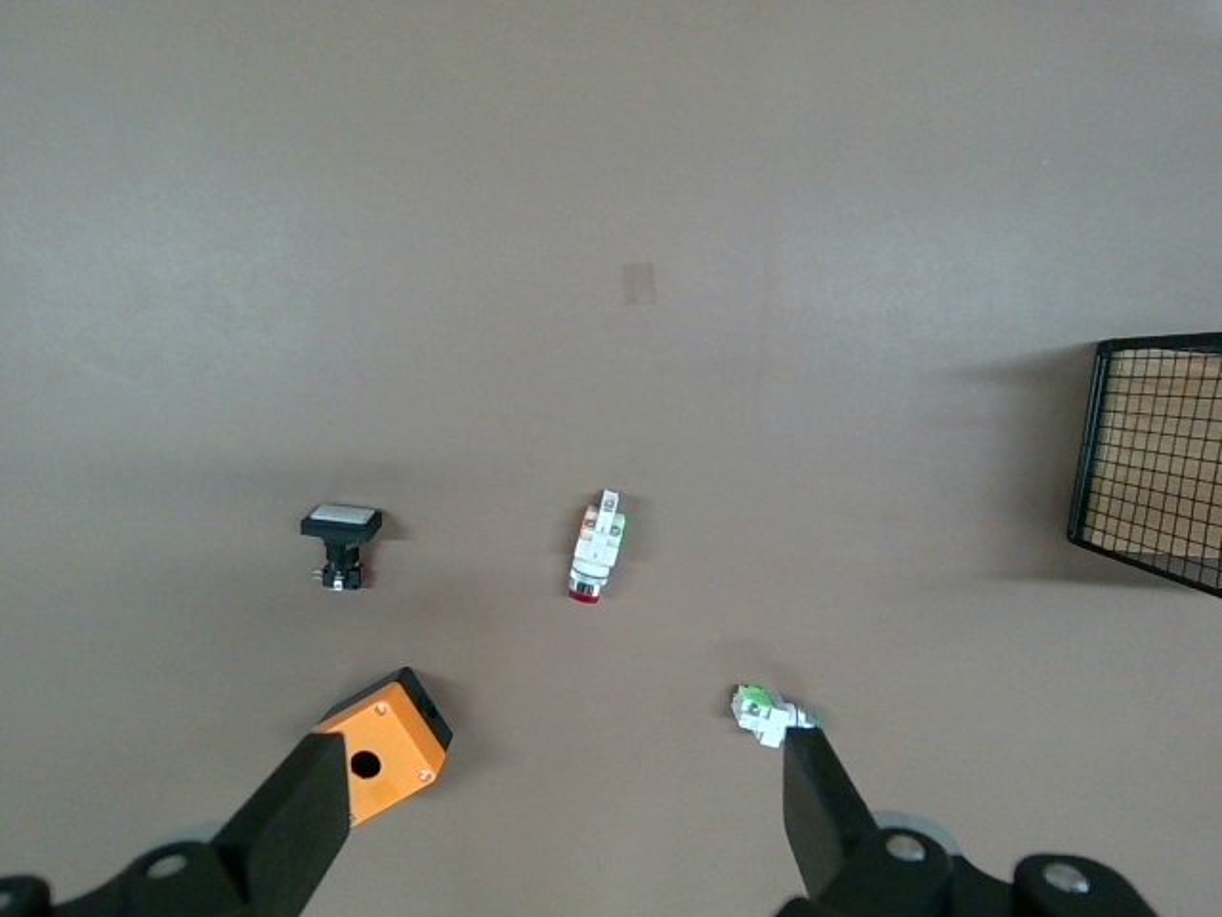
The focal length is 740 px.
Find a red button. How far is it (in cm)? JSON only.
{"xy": [600, 549], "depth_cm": 53.4}
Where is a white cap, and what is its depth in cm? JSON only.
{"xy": [342, 539], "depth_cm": 53.5}
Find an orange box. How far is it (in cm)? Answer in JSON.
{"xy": [388, 746], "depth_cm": 52.2}
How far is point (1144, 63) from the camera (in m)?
0.53
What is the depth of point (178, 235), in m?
0.54
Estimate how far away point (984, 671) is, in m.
0.59
